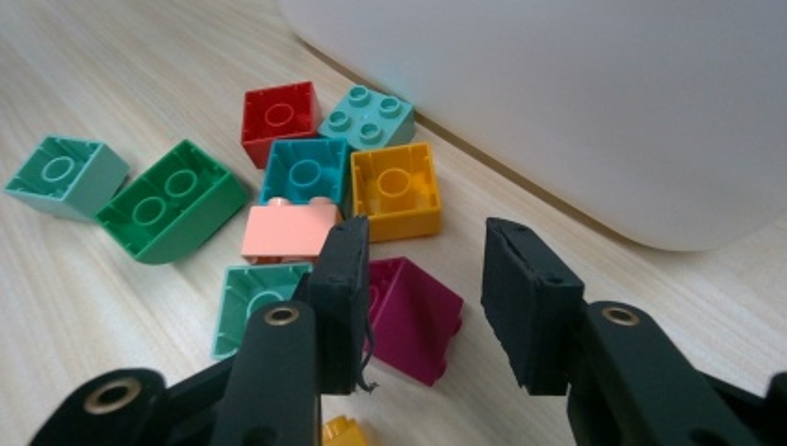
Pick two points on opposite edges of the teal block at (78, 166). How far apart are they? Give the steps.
Real span ≈ 3.8 cm
Endpoints: (43, 210), (99, 141)
Apparent span = √((99 - 43)² + (210 - 141)²) = 89 px
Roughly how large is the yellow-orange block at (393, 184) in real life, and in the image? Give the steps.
Real span ≈ 3.6 cm
Endpoints: (388, 147), (401, 237)
Apparent span = √((401 - 388)² + (237 - 147)²) = 91 px
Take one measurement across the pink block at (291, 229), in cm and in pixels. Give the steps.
Real span ≈ 2.0 cm
Endpoints: (291, 205), (291, 261)
Apparent span = 261 - 205 = 56 px
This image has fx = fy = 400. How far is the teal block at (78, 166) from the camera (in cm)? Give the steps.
Distance = focal length × real span / apparent span = 400 × 3.8 / 89 = 17.1 cm
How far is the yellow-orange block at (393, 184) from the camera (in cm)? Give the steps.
Distance = focal length × real span / apparent span = 400 × 3.6 / 91 = 15.8 cm
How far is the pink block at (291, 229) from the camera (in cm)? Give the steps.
Distance = focal length × real span / apparent span = 400 × 2.0 / 56 = 14.3 cm
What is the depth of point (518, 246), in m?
0.09
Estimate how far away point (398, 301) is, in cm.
10.2
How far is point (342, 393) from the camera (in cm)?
7.8
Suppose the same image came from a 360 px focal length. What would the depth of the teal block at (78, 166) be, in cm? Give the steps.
Distance = focal length × real span / apparent span = 360 × 3.8 / 89 = 15.4 cm
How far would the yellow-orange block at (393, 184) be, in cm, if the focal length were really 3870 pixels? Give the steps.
Distance = focal length × real span / apparent span = 3870 × 3.6 / 91 = 153.1 cm
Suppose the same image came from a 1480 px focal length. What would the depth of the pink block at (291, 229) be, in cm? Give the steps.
Distance = focal length × real span / apparent span = 1480 × 2.0 / 56 = 52.9 cm
